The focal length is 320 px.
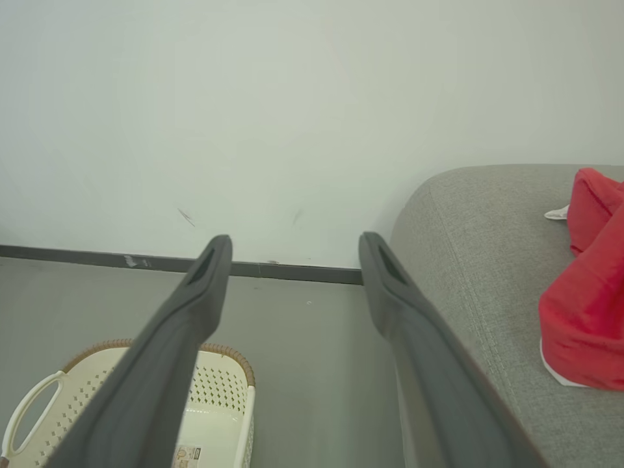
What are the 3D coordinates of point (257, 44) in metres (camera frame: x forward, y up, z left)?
(0.458, 0.278, 0.079)

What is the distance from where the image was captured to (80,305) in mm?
704

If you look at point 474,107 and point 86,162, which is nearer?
point 474,107

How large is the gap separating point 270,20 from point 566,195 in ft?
1.384

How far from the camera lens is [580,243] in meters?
0.270

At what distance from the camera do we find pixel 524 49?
427mm

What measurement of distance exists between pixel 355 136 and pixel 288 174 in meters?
0.137

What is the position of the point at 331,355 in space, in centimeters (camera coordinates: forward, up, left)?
(60.5, -22.8, -3.7)

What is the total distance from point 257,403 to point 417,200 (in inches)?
16.36

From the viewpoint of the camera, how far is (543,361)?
0.227 m

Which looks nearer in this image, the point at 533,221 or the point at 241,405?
the point at 533,221

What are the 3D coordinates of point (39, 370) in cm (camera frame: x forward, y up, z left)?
(56.3, -27.1, 53.4)

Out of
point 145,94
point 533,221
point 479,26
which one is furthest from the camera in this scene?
point 145,94

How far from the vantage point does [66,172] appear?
0.645 metres

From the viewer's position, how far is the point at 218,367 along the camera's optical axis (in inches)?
17.83

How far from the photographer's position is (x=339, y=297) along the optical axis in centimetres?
71.8

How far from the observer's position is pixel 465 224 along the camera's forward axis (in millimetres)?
359

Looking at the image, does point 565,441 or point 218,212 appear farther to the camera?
point 218,212

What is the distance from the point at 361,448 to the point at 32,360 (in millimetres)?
652

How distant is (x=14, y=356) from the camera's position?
584mm

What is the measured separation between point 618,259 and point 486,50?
1.141 feet

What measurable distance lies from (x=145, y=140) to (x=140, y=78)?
0.112 m

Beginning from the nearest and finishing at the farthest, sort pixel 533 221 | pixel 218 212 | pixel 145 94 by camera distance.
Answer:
pixel 533 221, pixel 145 94, pixel 218 212
